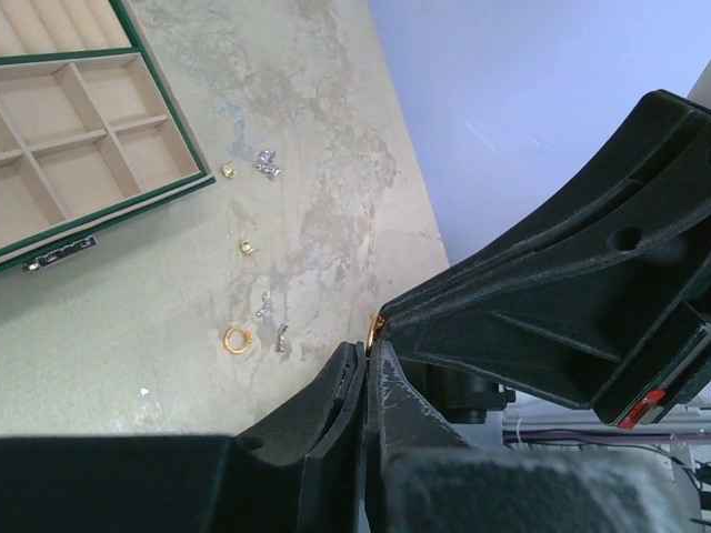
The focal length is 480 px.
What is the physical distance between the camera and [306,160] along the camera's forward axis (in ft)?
1.719

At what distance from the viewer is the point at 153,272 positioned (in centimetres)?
36.2

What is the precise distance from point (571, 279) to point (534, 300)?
0.013 metres

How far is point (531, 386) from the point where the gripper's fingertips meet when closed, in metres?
0.059

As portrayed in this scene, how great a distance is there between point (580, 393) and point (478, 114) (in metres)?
0.608

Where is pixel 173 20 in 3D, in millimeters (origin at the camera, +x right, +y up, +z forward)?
(-153, 208, 416)

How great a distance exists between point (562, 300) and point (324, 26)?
55.8 centimetres

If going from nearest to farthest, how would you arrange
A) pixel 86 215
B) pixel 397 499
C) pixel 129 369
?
pixel 397 499 → pixel 86 215 → pixel 129 369

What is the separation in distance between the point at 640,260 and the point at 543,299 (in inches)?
1.24

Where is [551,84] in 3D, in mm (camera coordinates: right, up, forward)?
(268, 248, 632)

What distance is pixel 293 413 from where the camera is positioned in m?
0.088

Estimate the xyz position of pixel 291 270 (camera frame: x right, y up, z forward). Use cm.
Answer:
(-6.2, -0.4, 47.7)

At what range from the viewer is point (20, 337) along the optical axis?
28.9 cm

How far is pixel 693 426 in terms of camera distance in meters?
0.625

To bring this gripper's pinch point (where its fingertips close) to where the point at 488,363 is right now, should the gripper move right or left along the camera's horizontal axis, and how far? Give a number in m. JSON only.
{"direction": "right", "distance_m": 0.041}

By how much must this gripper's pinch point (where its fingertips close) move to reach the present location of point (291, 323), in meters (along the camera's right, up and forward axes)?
(-0.064, -0.029, 0.317)

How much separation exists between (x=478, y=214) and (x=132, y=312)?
54.5cm

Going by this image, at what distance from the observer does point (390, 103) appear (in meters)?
0.703

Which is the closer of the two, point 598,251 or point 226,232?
point 598,251

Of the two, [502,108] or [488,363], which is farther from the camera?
[502,108]

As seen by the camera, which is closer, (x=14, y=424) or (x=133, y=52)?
(x=14, y=424)

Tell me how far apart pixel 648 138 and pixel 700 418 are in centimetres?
66.6

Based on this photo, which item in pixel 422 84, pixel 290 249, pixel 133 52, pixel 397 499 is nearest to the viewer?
pixel 397 499

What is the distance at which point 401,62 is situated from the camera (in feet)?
2.372

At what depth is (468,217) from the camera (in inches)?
29.74

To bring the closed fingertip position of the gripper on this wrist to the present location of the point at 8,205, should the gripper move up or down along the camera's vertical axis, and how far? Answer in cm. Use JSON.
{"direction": "up", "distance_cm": 5.7}

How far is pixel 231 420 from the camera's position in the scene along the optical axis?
0.393m
